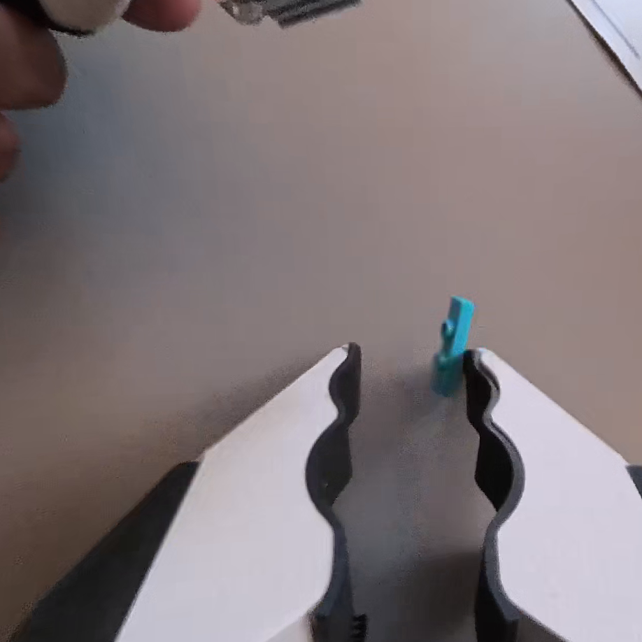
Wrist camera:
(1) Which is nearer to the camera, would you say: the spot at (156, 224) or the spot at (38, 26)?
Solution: The spot at (38, 26)
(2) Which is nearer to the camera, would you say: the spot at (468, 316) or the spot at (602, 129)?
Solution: The spot at (468, 316)
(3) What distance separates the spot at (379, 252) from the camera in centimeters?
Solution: About 16.7 centimeters
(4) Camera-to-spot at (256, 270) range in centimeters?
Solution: About 17.0 centimeters
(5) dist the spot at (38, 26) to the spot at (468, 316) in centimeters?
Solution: About 11.9 centimeters
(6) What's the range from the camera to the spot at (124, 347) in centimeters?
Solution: About 16.8 centimeters
